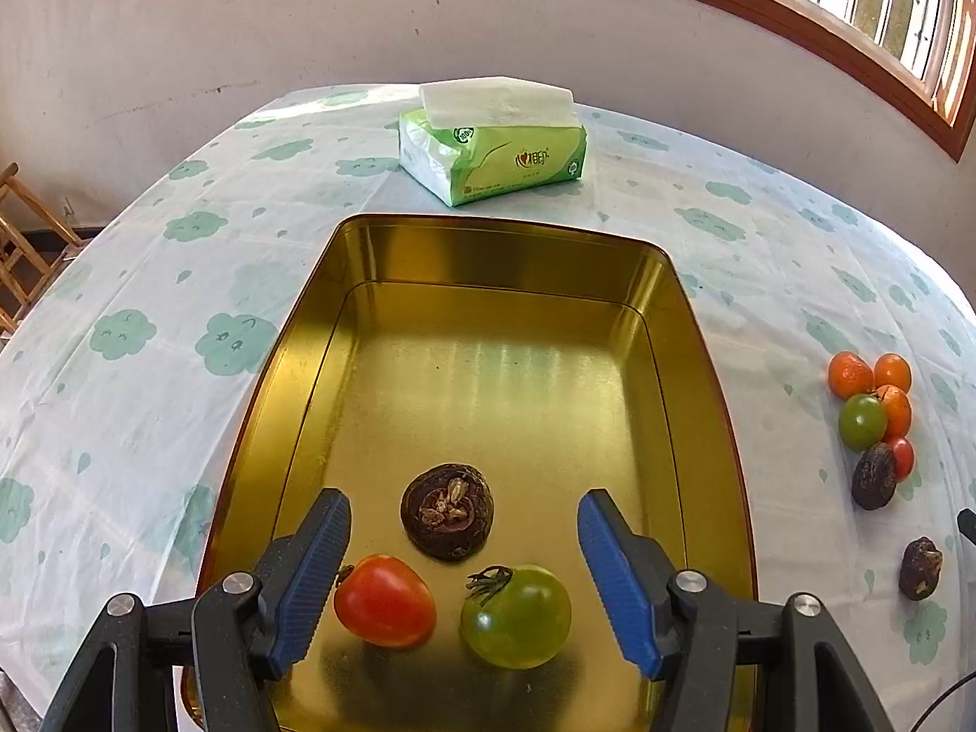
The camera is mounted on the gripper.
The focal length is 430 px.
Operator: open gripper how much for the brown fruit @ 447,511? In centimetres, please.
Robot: Edge to edge, the brown fruit @ 447,511 spans 3.5 cm.
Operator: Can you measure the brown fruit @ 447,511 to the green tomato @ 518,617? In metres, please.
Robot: A string stretched from the brown fruit @ 447,511 to the green tomato @ 518,617 would measure 0.047 m.
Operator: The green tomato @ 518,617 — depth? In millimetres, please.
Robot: The green tomato @ 518,617 lies at roughly 121 mm from the camera.
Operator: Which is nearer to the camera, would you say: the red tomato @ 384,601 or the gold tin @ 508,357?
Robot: Checking the red tomato @ 384,601 against the gold tin @ 508,357, the one with less depth is the red tomato.
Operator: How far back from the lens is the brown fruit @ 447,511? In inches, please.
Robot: Along the camera's viewing axis, the brown fruit @ 447,511 is 5.9 in out.
